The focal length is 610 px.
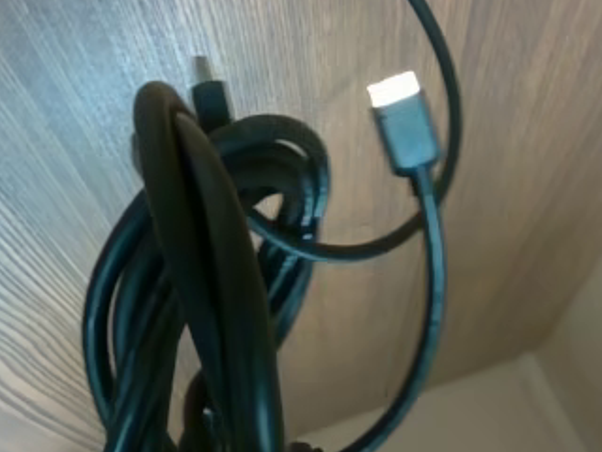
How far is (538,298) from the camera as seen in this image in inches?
30.66

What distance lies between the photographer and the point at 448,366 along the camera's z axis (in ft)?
2.935

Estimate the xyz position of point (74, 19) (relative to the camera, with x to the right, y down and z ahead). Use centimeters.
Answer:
(-9.9, -9.0, 26.6)

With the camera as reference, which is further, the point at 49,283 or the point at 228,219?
the point at 49,283

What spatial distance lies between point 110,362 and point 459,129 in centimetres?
32.9

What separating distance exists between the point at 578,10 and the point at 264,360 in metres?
0.372

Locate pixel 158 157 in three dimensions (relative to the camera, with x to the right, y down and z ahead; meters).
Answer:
(-0.020, -0.010, 0.087)

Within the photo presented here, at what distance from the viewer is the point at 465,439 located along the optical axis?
93.5 cm

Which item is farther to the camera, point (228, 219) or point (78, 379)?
point (78, 379)

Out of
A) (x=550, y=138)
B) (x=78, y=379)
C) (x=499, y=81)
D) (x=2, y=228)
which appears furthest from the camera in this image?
(x=78, y=379)

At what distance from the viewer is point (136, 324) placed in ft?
0.385

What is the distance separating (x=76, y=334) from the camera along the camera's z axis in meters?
0.476

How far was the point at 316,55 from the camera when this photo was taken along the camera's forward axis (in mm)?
332

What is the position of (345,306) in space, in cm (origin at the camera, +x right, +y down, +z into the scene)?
(4.3, 7.9, 60.2)

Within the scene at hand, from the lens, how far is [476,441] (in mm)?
932

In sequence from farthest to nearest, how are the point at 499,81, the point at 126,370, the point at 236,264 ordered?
the point at 499,81, the point at 126,370, the point at 236,264

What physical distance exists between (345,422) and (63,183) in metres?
0.729

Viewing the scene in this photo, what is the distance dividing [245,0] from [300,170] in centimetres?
17.8

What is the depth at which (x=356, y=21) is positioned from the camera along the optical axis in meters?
0.323

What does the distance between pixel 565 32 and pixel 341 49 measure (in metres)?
0.151

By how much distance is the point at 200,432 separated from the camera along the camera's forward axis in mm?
117

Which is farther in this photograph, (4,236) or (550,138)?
(550,138)

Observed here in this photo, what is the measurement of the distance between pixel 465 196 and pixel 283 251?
1.300ft
